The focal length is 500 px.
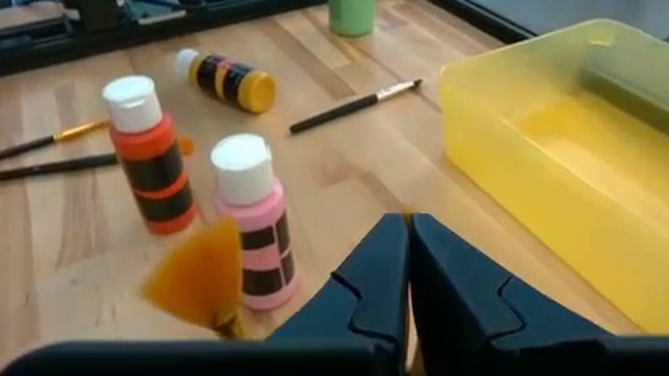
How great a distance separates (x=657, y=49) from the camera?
36.4cm

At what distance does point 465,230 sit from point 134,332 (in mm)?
199

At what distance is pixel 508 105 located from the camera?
1.275 ft

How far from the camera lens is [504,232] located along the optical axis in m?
0.313

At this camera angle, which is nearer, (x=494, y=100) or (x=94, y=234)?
(x=94, y=234)

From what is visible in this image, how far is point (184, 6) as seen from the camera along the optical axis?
1.773 ft

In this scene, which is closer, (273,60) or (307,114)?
(307,114)

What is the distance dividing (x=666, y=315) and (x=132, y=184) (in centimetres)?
29.6

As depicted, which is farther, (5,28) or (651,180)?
(5,28)

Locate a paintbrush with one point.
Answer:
(201, 277)

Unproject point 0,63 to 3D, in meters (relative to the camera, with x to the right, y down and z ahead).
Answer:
(-0.314, -0.118, 0.484)

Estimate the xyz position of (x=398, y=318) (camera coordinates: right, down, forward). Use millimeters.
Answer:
(8, 17, 65)

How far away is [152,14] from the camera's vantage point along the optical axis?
1.729 feet

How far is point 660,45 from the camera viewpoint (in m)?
0.362

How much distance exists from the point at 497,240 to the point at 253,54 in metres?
0.316

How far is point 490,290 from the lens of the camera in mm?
69

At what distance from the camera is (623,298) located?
25.9 cm

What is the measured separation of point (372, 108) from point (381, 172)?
0.280 feet
